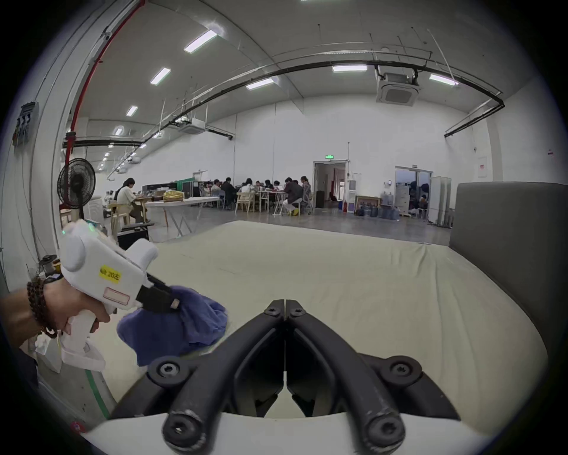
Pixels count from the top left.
### Tell me the distance between the camera and pixel column 380, row 171. Answer in a sentence.
The depth is 5.82 metres.

### Tell me the distance between the camera and pixel column 415, row 191. Answer in a sentence.
The depth is 5.66 metres.

### Tell me the distance between the camera and pixel column 399, row 261. Answer in a sentence.
The depth is 0.73 metres.

### Tell me the distance between the camera and pixel column 301, row 95. Answer in a sentence.
The depth is 6.05 metres.

